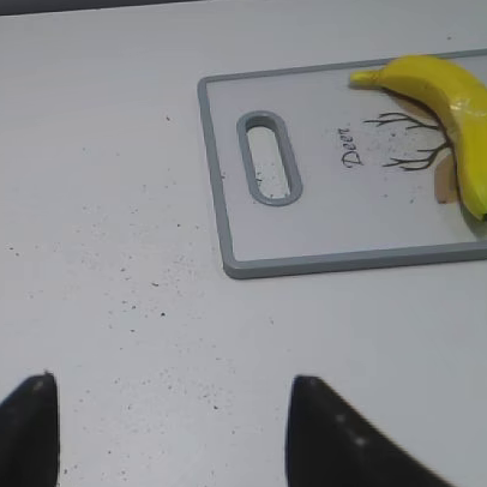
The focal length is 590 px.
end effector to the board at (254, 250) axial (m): 0.294
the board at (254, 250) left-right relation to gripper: right
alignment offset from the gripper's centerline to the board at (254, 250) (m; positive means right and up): 0.062, -0.066
